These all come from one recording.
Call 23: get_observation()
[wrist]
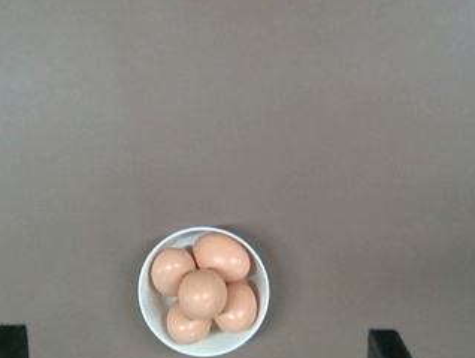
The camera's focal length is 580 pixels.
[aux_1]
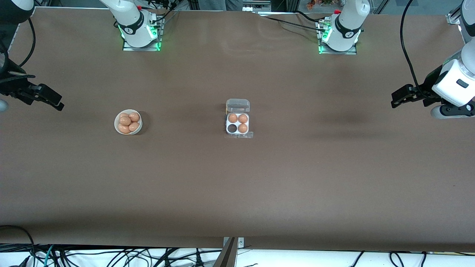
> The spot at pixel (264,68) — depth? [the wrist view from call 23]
55.3 centimetres
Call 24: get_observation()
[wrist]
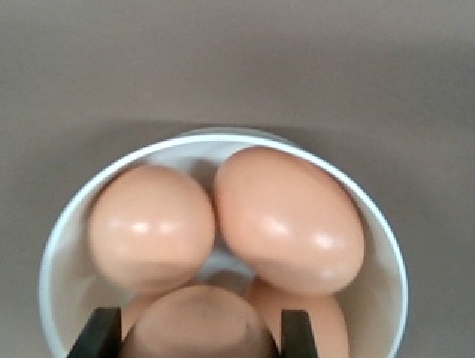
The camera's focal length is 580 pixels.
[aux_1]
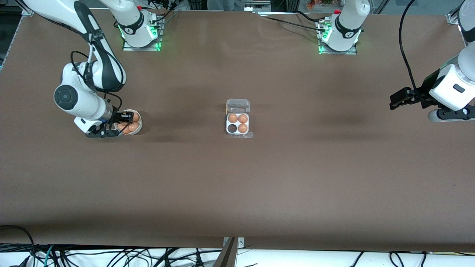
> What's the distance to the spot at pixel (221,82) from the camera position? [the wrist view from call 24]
20.9 centimetres
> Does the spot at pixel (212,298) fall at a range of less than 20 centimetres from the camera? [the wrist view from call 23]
no
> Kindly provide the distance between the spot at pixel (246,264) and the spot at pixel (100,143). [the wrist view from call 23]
18.4 centimetres
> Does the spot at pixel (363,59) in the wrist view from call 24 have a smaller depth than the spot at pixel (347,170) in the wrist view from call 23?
yes
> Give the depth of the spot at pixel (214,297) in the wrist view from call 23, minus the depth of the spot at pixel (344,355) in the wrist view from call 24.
31.1 centimetres
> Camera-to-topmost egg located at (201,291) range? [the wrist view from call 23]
51.2 centimetres
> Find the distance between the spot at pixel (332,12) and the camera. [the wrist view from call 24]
19.9 centimetres
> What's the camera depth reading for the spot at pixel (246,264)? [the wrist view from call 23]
53.6 centimetres
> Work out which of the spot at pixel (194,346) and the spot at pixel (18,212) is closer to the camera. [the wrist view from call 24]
the spot at pixel (194,346)
